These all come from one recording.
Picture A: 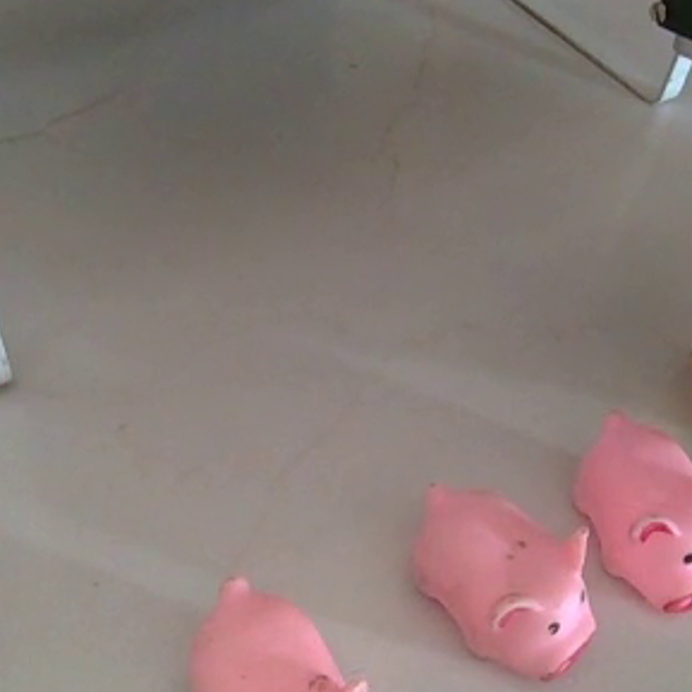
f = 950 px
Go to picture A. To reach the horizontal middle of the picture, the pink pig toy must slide left.
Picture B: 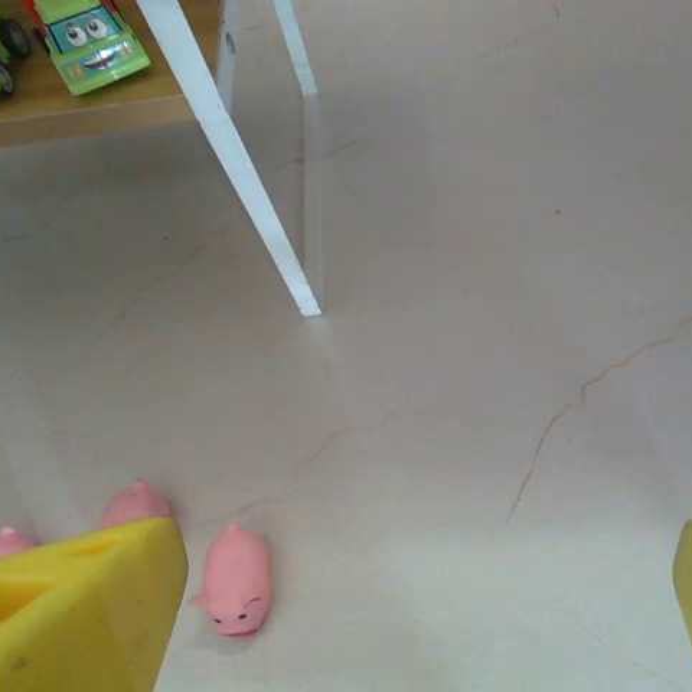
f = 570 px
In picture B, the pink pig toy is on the left.
